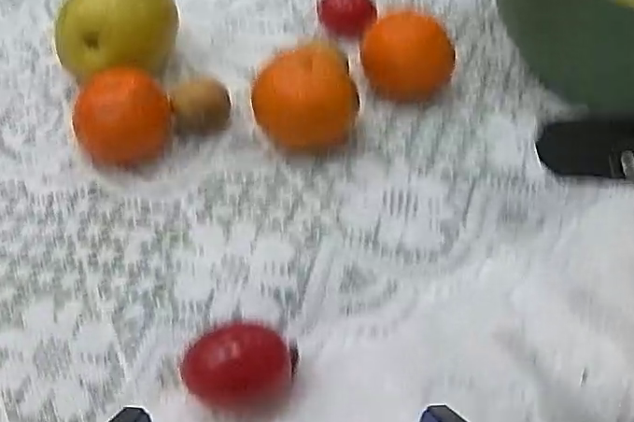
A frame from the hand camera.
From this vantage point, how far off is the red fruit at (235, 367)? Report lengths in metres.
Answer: I'd estimate 0.207m.
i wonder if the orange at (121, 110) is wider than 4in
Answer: no
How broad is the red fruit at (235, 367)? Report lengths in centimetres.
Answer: Best guess: 3.4cm.
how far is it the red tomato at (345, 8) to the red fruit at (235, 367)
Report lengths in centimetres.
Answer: Roughly 22.2cm.
